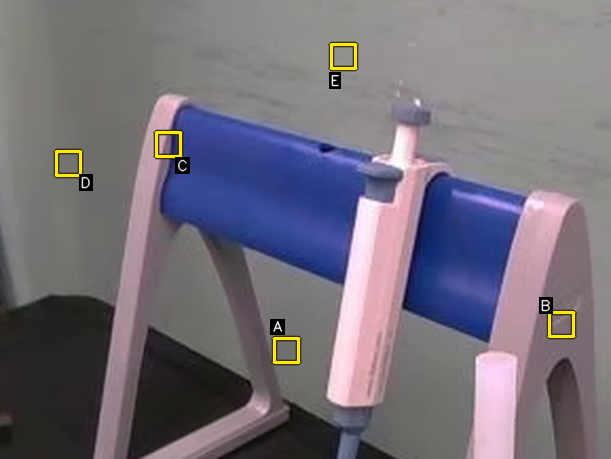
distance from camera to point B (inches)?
14.5 in
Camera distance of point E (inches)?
35.9 in
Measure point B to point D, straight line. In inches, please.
45.9 in
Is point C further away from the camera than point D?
no
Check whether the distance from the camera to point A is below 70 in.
yes
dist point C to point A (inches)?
24.8 in
